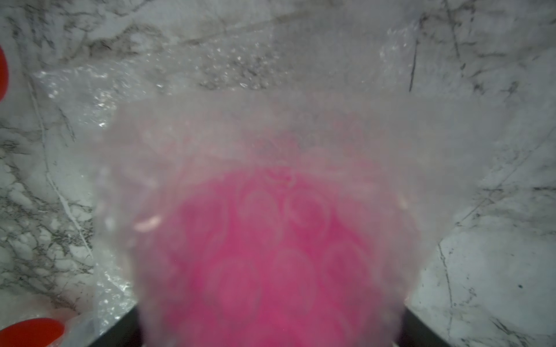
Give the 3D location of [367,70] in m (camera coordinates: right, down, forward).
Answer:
(0.079, -0.075, 0.159)

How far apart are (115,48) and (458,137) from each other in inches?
12.36

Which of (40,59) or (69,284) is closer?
(40,59)

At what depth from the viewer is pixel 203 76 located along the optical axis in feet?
0.581

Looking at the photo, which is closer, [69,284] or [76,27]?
[76,27]

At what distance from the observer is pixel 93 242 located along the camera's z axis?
22.7 centimetres

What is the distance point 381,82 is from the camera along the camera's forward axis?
0.519ft

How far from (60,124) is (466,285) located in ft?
1.397

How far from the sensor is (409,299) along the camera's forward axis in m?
0.178

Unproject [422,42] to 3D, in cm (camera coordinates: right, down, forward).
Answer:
(11.8, -9.2, 15.1)

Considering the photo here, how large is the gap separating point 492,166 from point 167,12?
301 mm

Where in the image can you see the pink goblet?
(271, 255)

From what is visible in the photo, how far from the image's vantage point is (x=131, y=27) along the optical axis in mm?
183

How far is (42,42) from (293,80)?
0.264 metres

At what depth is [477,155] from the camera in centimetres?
15.5

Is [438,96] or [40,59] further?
[40,59]

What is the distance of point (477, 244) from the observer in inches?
6.45

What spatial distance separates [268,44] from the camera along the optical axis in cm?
16.7
